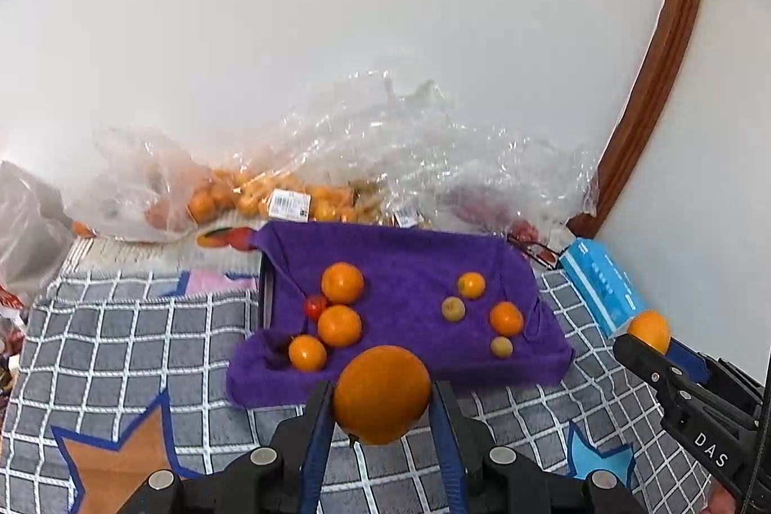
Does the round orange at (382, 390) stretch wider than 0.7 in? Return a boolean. True
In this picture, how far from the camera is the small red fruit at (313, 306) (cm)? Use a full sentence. From the viewpoint of this photo, the small red fruit at (313, 306) is 33.0 cm away.
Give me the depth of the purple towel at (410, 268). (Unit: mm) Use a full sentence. The range from the camera to the purple towel at (410, 268) is 430 mm.
